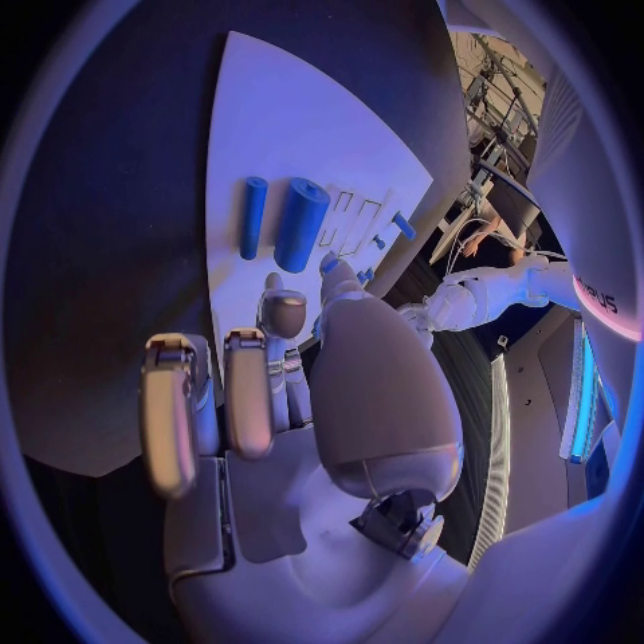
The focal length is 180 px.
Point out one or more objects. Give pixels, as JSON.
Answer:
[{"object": "white robot arm casing", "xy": [596, 290]}]

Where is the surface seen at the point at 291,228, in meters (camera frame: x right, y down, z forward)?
(-0.019, -0.056, 0.129)

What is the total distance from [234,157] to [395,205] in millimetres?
250

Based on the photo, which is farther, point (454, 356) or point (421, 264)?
point (421, 264)

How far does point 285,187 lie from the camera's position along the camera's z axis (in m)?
0.123

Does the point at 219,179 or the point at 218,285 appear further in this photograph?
the point at 218,285

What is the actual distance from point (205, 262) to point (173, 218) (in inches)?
1.66

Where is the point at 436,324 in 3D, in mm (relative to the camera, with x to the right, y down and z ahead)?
(274, 5, 361)

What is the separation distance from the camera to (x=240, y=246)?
0.402ft

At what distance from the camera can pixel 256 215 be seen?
0.350 ft

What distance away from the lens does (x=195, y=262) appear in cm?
11.8

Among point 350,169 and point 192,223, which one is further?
point 350,169

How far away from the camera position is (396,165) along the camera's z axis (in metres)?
0.182

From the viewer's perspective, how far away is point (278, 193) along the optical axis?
0.405 ft

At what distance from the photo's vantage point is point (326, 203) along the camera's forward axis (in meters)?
0.119

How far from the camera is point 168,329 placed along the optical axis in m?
0.134

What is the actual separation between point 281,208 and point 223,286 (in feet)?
0.246

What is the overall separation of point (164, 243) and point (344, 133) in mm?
149
